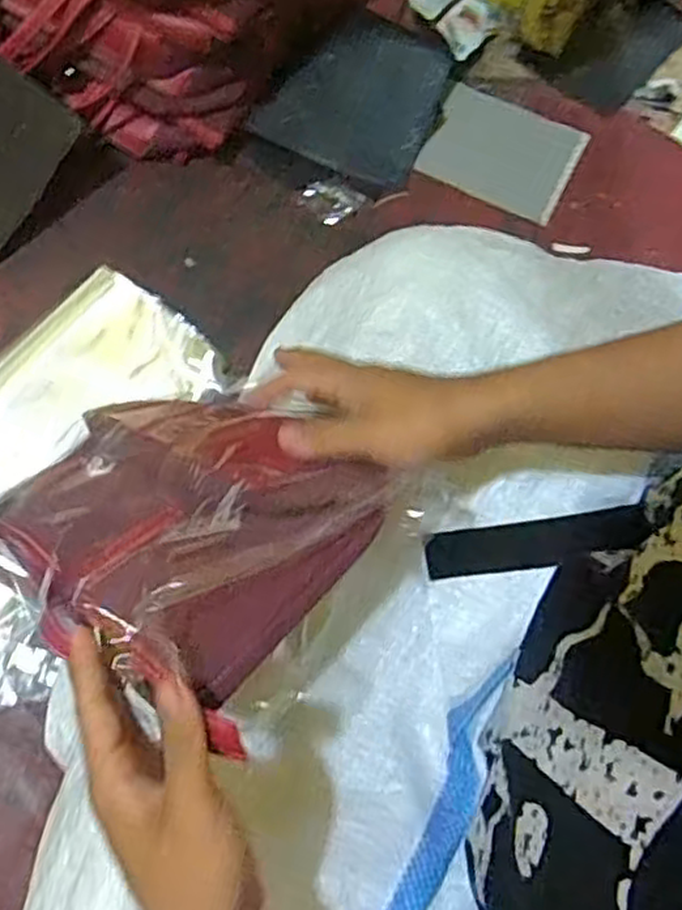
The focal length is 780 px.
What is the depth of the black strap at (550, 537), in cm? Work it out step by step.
Edges: (425, 561), (647, 527)
Physical size ≈ 15.2 cm
Size in the image = sqrt((647 - 425)^2 + (561 - 527)^2) = 225 px
Depth = focal length * physical size / size in the image = 780 * 15.2 / 225 = 52.7 cm
